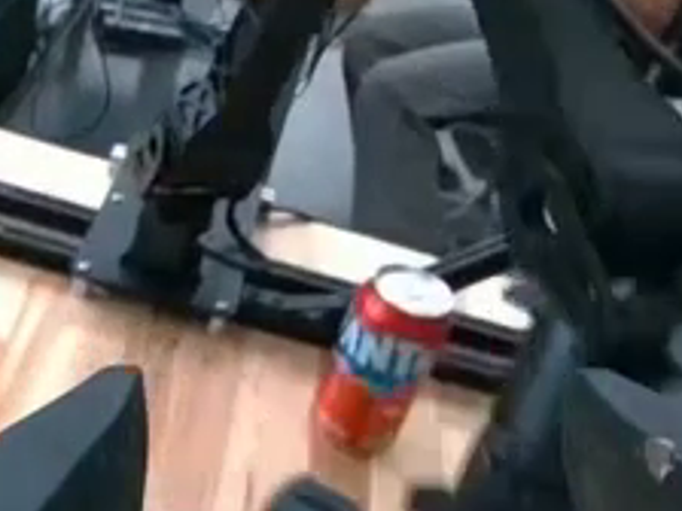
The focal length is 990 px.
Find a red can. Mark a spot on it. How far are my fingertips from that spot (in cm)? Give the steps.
Where the fingertips would meet: pixel (369, 420), depth ≈ 11.0 cm
Red can: pixel (388, 336), depth ≈ 62.3 cm
Ahead = object depth - fingertip depth = 62.3 - 11.0 = 51.3 cm
Right of the fingertips ≈ 6.0 cm
Down from the fingertips ≈ 3.6 cm
Distance = sqrt(ahead^2 + right^2 + down^2) = sqrt(51.3^2 + 6.0^2 + 3.6^2) = 51.8 cm
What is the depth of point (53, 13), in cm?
273.0
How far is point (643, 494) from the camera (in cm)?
8.8
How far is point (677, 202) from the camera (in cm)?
35.2
